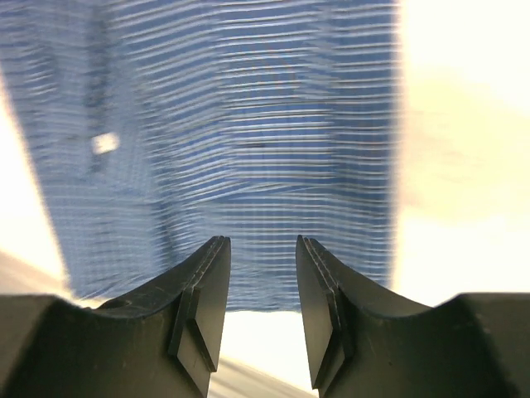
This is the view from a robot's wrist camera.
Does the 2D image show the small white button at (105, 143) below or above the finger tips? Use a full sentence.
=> The small white button at (105, 143) appears above the finger tips in the 2D image.
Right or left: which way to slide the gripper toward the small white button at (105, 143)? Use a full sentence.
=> In the photo, the small white button at (105, 143) is found to the left of the gripper.
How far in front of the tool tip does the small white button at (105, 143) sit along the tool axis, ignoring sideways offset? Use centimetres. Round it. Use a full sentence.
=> For the fingertips to be even with the small white button at (105, 143), the arm must advance 10 cm.
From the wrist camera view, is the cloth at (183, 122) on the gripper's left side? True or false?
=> True.
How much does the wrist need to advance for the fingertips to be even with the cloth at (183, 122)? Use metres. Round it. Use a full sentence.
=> The cloth at (183, 122) lies ahead of the gripper tips, along the gripper axis, by 0.10 m.
